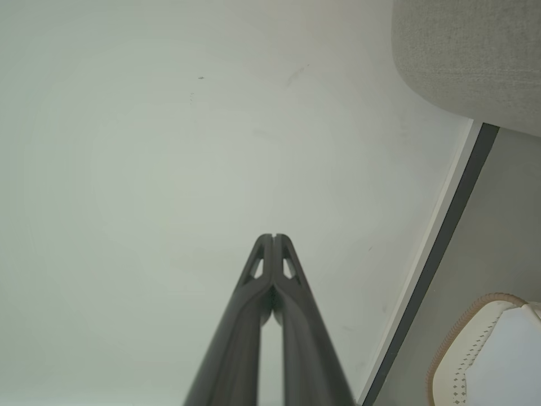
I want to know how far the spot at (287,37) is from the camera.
482 millimeters
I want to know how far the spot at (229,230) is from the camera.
627 millimeters
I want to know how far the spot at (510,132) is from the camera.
533 millimeters
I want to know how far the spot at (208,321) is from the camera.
738 millimeters
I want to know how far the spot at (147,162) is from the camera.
555 millimeters
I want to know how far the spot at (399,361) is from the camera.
822 millimeters
